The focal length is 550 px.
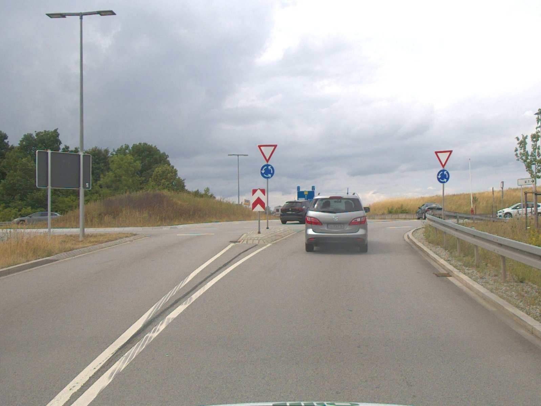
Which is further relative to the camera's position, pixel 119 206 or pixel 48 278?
pixel 119 206

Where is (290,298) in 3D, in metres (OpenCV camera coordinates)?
(0.31, 1.42, 8.53)

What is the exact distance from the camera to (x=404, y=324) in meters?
6.73

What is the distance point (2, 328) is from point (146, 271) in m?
5.20

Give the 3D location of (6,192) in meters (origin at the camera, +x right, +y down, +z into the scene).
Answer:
(-31.18, -1.23, 65.59)

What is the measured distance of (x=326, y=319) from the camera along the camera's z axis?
7035 mm

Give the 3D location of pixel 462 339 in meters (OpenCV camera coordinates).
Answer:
(2.15, 1.46, 6.06)

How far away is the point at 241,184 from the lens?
1962cm

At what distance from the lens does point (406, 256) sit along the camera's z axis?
1438 centimetres

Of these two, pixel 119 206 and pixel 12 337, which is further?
pixel 119 206

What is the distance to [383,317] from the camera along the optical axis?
7.22m

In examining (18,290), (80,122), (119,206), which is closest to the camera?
(18,290)

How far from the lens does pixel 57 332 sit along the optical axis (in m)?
6.30

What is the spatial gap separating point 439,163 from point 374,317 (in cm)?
1750

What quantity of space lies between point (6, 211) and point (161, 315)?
62.6 metres

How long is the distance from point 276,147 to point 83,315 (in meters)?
15.5

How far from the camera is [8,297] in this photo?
27.8ft

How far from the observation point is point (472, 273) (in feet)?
35.5

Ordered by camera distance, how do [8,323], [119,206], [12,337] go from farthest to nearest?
1. [119,206]
2. [8,323]
3. [12,337]

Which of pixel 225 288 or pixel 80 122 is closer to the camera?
pixel 225 288

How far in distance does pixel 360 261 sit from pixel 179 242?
8.15 metres

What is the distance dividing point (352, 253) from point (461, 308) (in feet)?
24.4

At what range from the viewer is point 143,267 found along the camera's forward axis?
12398 mm
